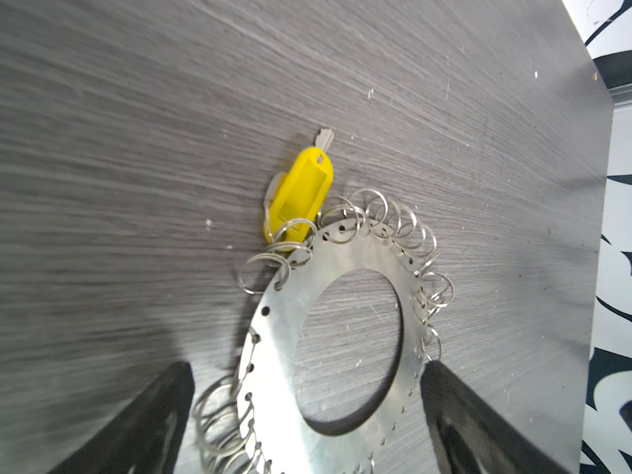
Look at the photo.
Of the spot at <332, 311> and the yellow-headed key seen at <298, 196>, which is a longer way from the camera?
A. the yellow-headed key seen at <298, 196>
B. the spot at <332, 311>
B. the spot at <332, 311>

What is the distance between the camera and the spot at <52, 37>?
A. 74 mm
B. 104 mm
A. 74 mm

What is the Euclidean distance between the worktop seen at <79, 164> and the yellow-headed key seen at <298, 196>?
A. 143 mm
B. 79 mm
C. 467 mm
D. 258 mm
B. 79 mm

What's the depth to the worktop seen at <79, 164>?
A. 80 mm
B. 151 mm
C. 534 mm
D. 284 mm
A. 80 mm

